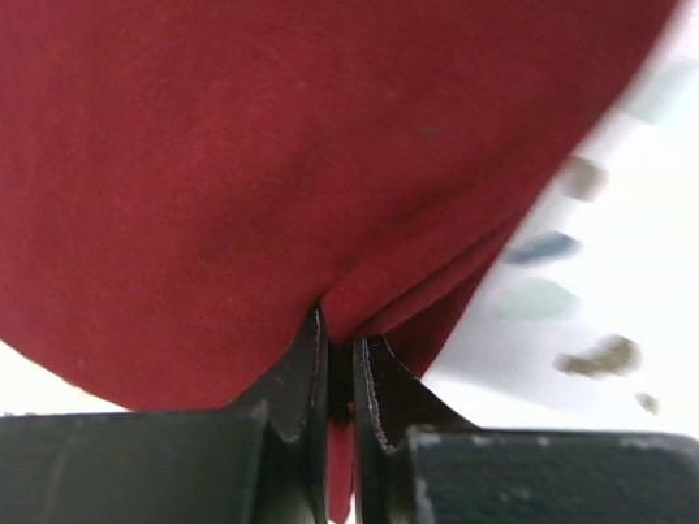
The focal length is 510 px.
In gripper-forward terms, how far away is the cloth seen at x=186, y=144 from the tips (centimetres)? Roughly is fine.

3 centimetres

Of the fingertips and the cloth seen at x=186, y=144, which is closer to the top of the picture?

the cloth seen at x=186, y=144

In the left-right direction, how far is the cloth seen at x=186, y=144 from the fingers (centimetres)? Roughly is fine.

left by 4 centimetres

